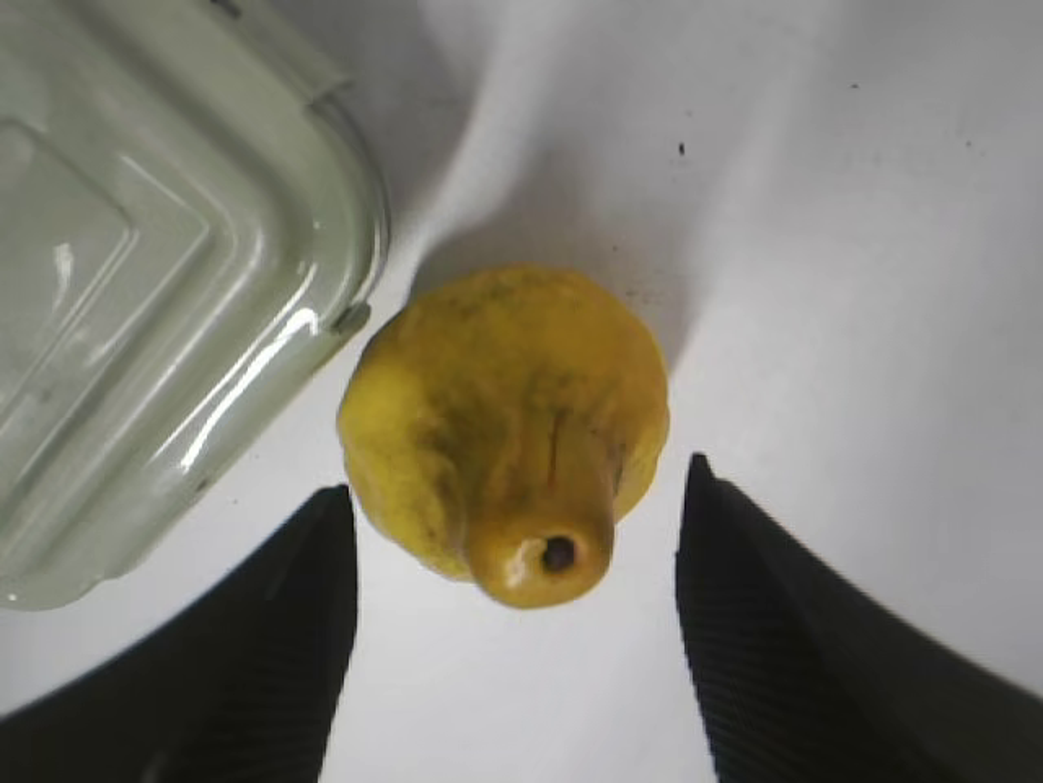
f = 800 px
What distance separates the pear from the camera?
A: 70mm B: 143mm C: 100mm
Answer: B: 143mm
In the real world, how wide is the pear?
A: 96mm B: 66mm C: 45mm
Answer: B: 66mm
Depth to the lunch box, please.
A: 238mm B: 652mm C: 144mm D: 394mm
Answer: C: 144mm
